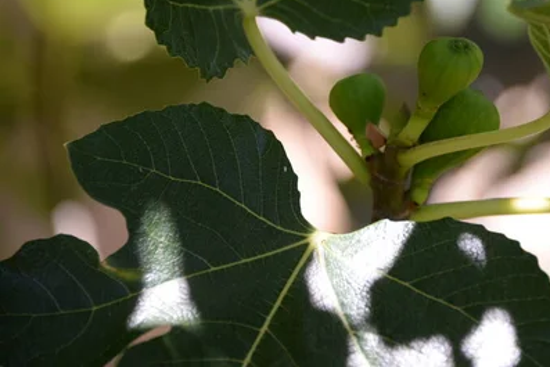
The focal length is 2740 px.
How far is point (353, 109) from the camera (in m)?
0.876
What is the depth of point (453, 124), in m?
0.870
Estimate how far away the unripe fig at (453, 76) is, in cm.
85.7
